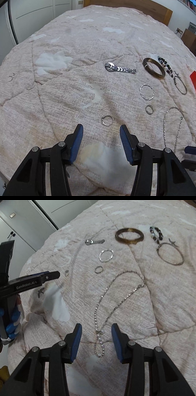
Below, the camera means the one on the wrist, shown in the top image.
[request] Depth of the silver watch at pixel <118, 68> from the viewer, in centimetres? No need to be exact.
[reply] 21
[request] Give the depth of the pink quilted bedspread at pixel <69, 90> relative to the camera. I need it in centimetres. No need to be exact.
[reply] 17
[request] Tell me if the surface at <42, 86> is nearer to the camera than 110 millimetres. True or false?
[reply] False.
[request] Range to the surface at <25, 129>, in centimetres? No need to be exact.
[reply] 12
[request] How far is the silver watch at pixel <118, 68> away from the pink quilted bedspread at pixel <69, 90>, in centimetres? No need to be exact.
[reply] 12
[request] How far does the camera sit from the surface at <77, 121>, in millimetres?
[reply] 144
